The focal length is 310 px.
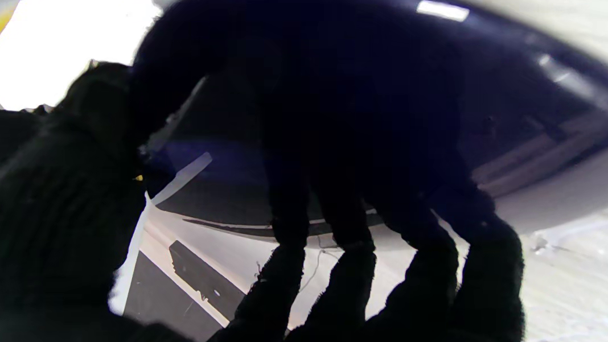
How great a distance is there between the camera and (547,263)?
0.451 feet

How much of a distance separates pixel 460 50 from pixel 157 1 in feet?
0.48

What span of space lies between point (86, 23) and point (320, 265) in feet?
0.86

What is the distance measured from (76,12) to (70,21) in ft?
0.07

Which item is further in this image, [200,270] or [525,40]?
[200,270]

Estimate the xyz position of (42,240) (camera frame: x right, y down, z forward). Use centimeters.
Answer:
(-4.6, 1.2, 5.1)

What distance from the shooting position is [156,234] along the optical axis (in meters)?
0.64

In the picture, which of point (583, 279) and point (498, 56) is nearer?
point (498, 56)

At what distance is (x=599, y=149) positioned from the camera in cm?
9.1

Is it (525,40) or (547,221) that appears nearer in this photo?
(525,40)

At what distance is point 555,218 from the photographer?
4.50 inches

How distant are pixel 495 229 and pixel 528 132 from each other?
39mm

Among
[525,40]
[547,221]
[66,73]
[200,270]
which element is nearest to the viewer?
[525,40]

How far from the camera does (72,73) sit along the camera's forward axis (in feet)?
0.95

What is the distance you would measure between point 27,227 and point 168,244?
0.65 metres

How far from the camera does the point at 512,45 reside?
8.5 cm

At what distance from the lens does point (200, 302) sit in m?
0.55

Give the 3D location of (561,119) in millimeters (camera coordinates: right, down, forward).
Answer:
(69, -14, 89)

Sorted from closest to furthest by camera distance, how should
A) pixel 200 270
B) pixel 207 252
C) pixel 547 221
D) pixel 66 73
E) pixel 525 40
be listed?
pixel 525 40 → pixel 547 221 → pixel 66 73 → pixel 207 252 → pixel 200 270

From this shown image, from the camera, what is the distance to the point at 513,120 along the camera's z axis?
0.304 feet

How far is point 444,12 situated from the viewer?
0.09m

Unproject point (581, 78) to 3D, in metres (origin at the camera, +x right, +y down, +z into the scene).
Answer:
(0.070, -0.023, 0.083)

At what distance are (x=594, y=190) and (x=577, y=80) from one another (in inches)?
1.53
